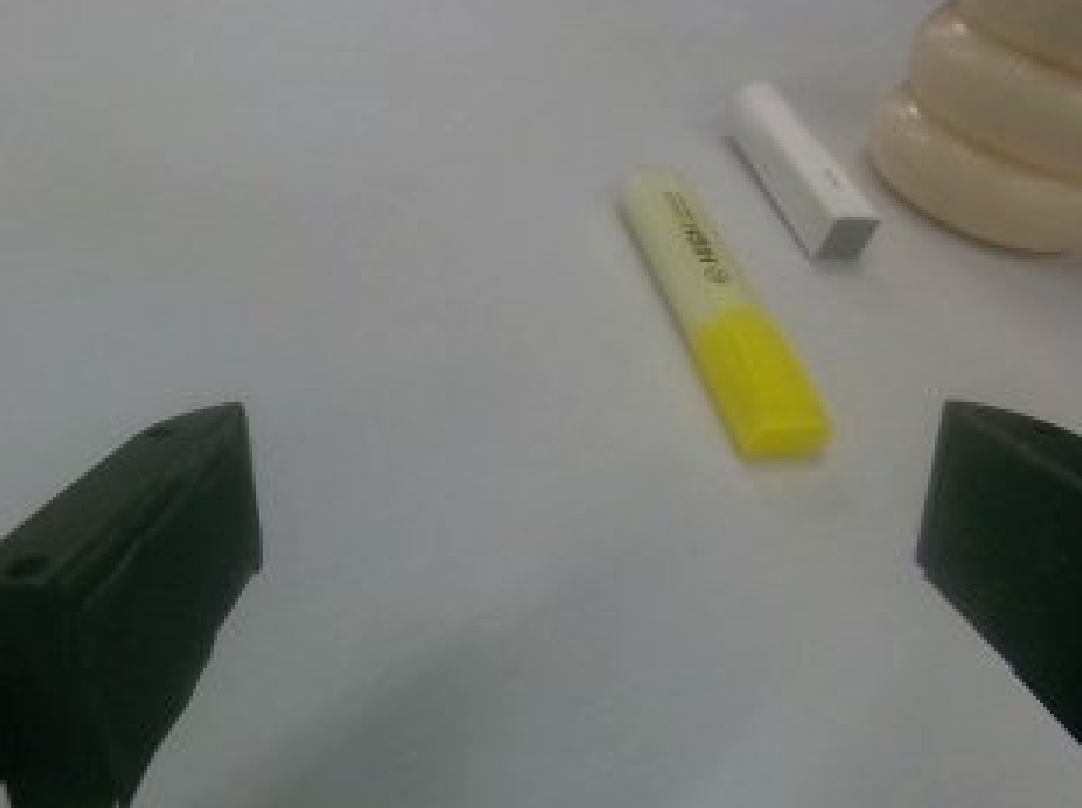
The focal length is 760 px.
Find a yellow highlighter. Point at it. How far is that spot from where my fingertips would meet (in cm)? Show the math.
Where the fingertips would meet: pixel (579, 439), depth ≈ 11.4 cm
Yellow highlighter: pixel (775, 414), depth ≈ 18.6 cm
Ahead = object depth − fingertip depth = 18.6 − 11.4 = 7.2 cm
Right of the fingertips ≈ 5.4 cm
Down from the fingertips ≈ -0.1 cm
Distance = √(ahead² + right² + down²) = √(7.2² + 5.4² + (-0.1)²) = 9.0 cm
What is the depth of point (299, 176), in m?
0.244
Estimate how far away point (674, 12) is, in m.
0.418
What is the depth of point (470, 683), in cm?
14.1
